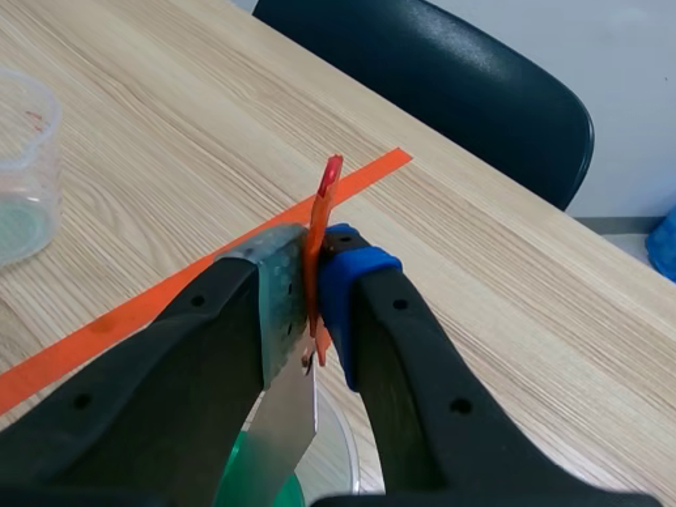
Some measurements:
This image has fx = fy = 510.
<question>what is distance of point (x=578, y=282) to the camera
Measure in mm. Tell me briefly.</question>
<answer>The distance from the camera to point (x=578, y=282) is 417 mm.</answer>
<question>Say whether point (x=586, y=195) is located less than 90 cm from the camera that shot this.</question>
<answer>No</answer>
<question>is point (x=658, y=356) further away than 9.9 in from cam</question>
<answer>Yes</answer>
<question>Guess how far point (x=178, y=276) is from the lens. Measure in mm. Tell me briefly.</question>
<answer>The depth of point (x=178, y=276) is 331 mm.</answer>
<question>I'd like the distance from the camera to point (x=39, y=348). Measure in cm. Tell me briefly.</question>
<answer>Point (x=39, y=348) sits 28 cm from the camera.</answer>
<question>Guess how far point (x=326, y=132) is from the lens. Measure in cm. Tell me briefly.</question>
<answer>The range from the camera to point (x=326, y=132) is 48 cm.</answer>
